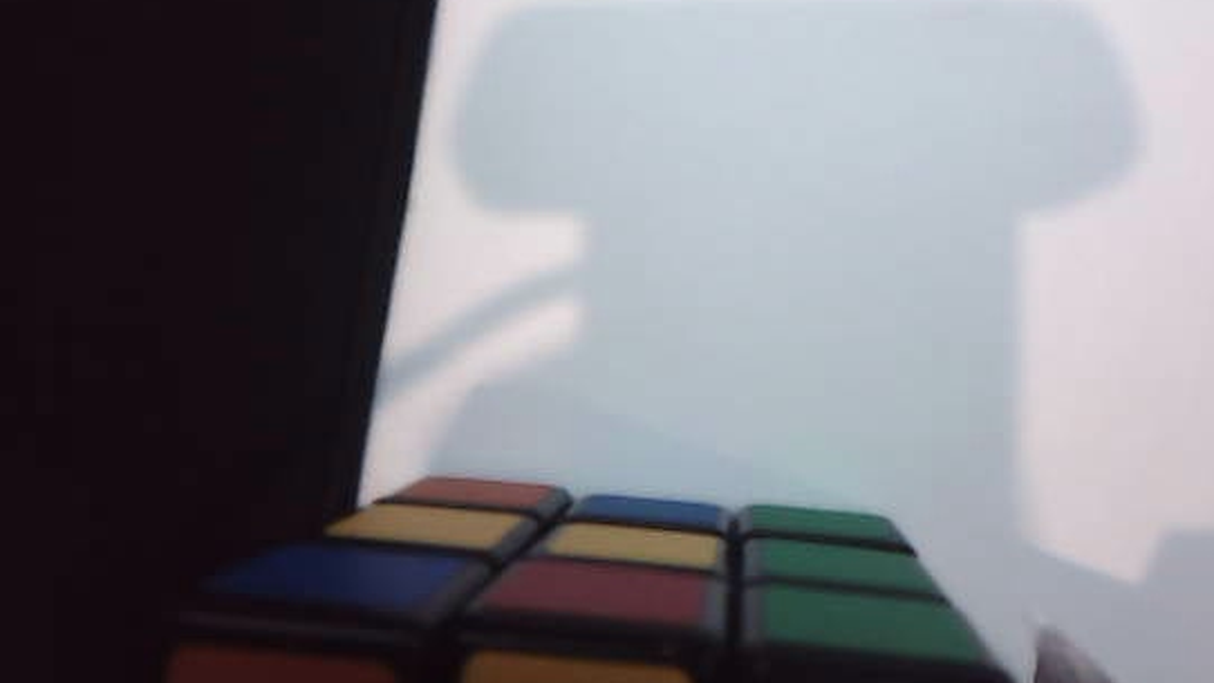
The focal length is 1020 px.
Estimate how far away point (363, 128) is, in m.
0.131
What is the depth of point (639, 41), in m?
0.133
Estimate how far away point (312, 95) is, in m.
0.131
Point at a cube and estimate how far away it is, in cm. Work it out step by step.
Location: (590, 659)
Opposite edges: (462, 665), (720, 665)
Size in pixels = 720 - 462 = 258 px
Physical size ≈ 1.9 cm
Depth = focal length × physical size / size in pixels = 1020 × 1.9 / 258 = 7.5 cm
